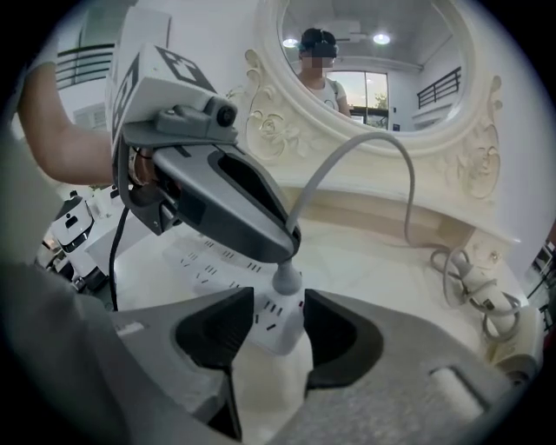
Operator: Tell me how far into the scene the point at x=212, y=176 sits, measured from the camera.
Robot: Roughly 8.6 cm
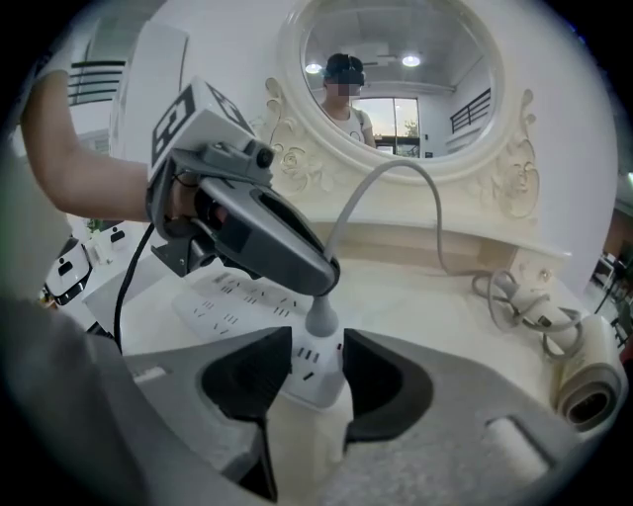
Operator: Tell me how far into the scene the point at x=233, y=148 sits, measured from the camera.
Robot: Roughly 10.7 cm
